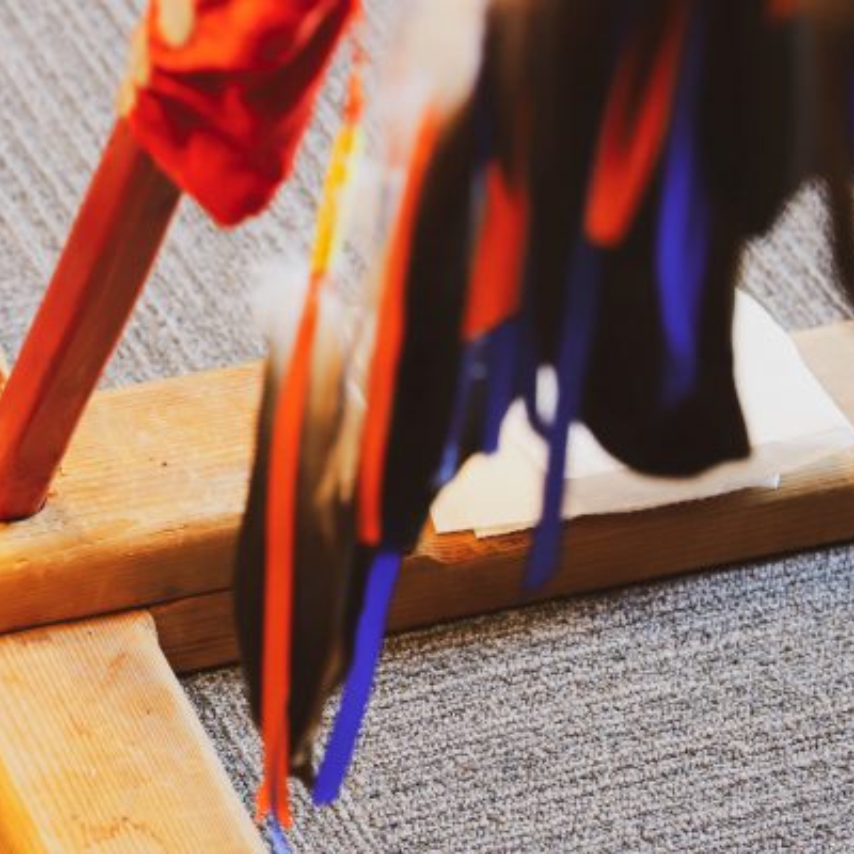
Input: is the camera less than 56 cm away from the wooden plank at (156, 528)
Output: No
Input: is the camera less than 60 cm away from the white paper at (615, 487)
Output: No
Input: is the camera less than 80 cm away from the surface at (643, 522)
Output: No
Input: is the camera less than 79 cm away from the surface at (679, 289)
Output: No
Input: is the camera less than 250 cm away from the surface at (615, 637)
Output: Yes
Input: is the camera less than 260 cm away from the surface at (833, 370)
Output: Yes
